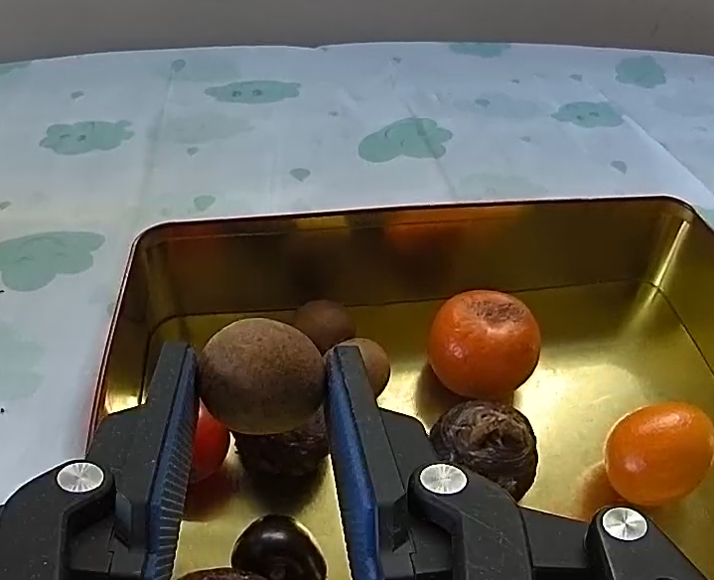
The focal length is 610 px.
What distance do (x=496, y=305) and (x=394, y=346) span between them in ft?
0.153

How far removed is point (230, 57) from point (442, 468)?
0.447m

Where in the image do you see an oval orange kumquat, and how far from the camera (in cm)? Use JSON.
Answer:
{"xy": [660, 451], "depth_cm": 17.7}

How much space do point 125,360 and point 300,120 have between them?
24.3 cm

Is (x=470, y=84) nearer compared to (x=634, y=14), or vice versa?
(x=470, y=84)

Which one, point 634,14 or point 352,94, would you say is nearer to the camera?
point 352,94

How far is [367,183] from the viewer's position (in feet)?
1.096

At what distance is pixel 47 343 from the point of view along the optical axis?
0.230m

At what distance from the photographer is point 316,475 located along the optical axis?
200 mm

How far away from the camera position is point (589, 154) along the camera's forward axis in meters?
0.372

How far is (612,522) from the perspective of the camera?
7.6 centimetres

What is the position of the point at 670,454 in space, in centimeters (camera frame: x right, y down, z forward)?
(10.3, 5.6, 17.6)

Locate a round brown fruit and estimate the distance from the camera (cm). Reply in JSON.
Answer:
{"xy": [260, 375], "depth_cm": 11.3}

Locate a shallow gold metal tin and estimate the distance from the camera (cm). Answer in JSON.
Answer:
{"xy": [701, 265], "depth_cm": 23.8}

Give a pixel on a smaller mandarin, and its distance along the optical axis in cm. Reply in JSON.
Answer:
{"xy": [484, 341], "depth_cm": 20.9}

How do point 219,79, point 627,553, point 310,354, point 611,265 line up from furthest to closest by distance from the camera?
point 219,79 → point 611,265 → point 310,354 → point 627,553

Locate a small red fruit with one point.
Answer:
(212, 440)

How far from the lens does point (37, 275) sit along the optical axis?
260mm

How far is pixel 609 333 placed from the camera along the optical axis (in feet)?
0.835

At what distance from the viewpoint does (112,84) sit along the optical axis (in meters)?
0.415

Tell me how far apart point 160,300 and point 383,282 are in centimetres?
9.0

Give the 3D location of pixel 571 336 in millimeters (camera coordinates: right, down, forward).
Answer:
(93, 22, 252)
